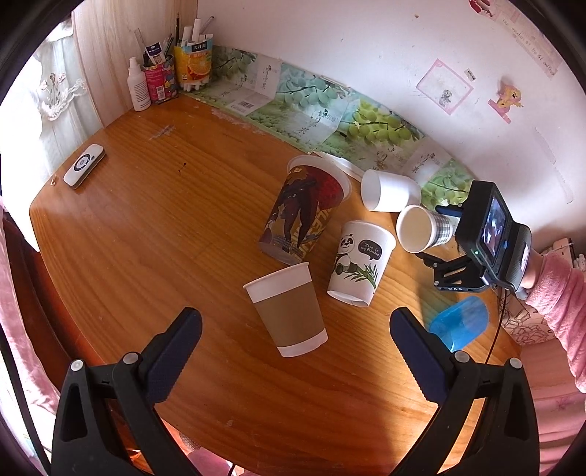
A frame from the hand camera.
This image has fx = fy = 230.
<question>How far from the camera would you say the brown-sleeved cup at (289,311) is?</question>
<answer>Roughly 7.8 inches.</answer>
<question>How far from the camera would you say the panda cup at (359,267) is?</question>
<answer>Roughly 9.2 inches.</answer>
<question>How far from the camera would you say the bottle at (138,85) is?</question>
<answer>Roughly 11.4 inches.</answer>
